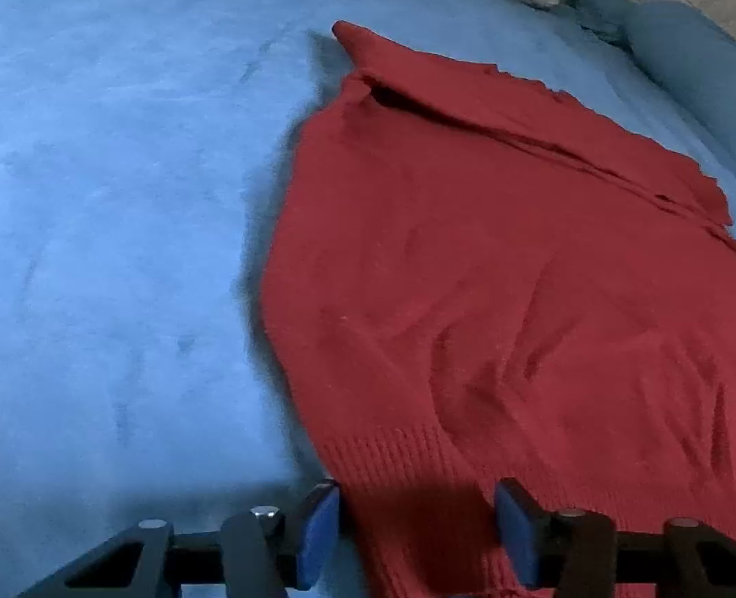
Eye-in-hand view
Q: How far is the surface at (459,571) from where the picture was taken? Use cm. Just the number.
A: 12.5
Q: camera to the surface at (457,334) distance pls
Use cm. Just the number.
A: 20.4
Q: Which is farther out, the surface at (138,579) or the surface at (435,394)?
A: surface at (435,394)
